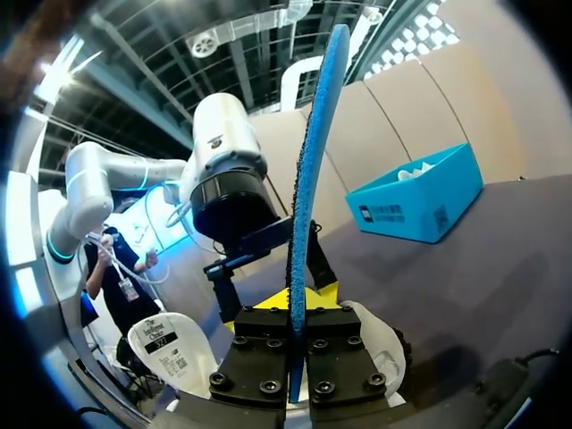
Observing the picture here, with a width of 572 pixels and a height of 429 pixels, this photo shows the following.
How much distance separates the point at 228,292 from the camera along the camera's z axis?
0.183 meters

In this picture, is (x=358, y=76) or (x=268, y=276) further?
(x=358, y=76)

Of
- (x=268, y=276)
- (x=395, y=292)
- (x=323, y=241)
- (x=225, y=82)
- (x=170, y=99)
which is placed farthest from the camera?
(x=225, y=82)

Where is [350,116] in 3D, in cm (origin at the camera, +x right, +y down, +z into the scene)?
(55.2, -109.2, 172.5)

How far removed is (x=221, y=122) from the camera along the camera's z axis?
0.221m

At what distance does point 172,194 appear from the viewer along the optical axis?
527 mm

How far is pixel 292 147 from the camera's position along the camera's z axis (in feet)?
5.653

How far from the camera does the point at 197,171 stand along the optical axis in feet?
0.703

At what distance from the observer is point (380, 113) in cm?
164.5

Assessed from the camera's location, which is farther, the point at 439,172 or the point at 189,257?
the point at 189,257

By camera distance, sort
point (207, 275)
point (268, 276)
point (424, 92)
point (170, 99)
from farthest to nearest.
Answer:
1. point (170, 99)
2. point (424, 92)
3. point (268, 276)
4. point (207, 275)

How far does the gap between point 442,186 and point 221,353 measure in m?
0.582

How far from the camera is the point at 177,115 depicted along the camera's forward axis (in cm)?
412.4

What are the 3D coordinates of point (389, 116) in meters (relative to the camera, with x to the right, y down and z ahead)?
(0.970, -1.106, 1.628)

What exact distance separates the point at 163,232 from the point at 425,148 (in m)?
2.912

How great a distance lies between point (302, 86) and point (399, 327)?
20.989 feet

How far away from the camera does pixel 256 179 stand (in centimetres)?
16.6

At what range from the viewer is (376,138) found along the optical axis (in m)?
1.728

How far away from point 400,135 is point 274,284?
76.16 inches

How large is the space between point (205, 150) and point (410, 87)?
2224mm

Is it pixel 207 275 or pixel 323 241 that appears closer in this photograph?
pixel 207 275

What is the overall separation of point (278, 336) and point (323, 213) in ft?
5.715

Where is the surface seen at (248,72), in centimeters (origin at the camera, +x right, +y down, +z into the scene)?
(-140.0, -407.3, 390.1)
